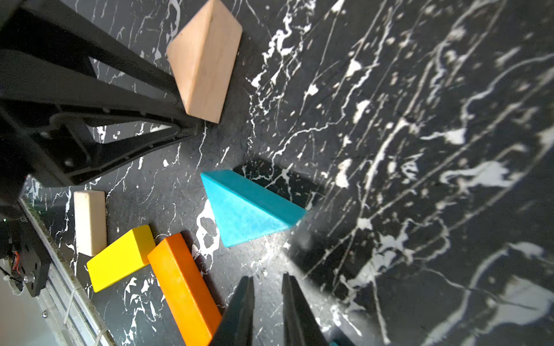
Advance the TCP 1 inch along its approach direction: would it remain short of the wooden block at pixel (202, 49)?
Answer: yes
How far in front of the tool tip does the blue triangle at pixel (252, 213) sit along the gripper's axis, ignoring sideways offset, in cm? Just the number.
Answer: 1.3
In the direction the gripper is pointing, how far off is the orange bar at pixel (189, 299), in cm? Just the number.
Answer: 2.2
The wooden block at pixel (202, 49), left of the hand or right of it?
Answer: left
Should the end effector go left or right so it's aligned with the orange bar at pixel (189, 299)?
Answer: left
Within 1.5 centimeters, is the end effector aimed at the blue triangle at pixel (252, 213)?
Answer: no
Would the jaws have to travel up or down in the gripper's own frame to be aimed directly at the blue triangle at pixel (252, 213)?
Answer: up
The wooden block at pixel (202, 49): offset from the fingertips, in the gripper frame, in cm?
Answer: left 3.7; up 9.8; forward 5.9
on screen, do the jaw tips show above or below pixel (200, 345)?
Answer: above
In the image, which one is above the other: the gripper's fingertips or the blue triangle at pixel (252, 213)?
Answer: the blue triangle at pixel (252, 213)
